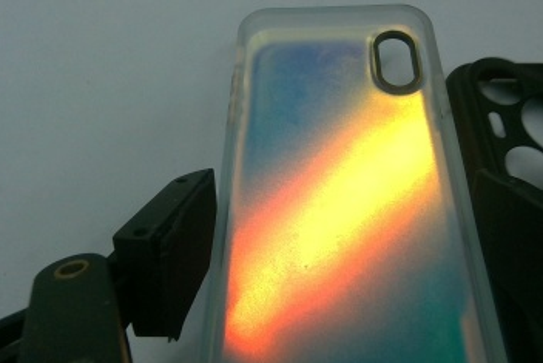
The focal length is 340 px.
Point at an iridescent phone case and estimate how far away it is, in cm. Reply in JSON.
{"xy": [347, 289], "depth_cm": 8.5}
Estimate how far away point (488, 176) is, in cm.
8.5
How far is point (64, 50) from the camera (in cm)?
14.8
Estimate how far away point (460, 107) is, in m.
0.12
